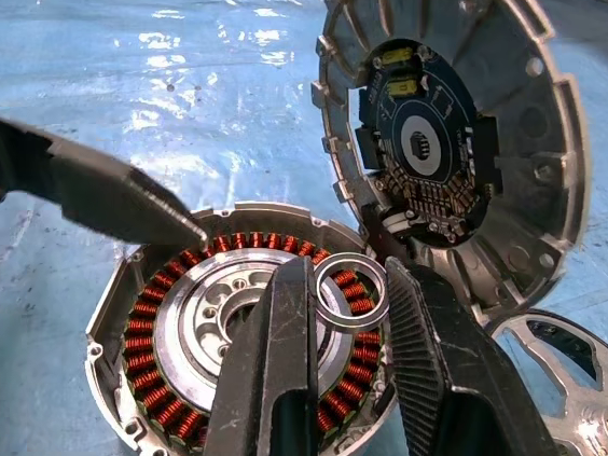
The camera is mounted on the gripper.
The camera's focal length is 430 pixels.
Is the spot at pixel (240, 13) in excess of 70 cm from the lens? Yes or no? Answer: no
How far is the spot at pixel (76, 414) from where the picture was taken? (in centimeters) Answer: Estimated at 13.2 cm.
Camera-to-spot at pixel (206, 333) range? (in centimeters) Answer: The depth is 12.5 cm.
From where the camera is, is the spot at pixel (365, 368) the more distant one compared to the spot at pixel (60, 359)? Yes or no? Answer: no
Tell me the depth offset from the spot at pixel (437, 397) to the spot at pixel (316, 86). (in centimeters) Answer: 7.4 cm more distance.
